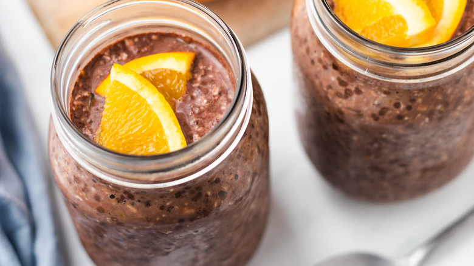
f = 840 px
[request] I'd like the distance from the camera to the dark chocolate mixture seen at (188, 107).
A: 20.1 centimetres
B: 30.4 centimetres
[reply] B
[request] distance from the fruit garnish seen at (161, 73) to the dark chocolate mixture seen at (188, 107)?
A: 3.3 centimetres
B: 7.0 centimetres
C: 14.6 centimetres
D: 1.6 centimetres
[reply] D
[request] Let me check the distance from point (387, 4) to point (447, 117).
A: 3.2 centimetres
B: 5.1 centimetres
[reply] B
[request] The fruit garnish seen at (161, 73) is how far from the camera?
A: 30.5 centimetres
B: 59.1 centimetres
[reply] A
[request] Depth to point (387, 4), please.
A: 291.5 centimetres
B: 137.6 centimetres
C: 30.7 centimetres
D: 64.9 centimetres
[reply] C
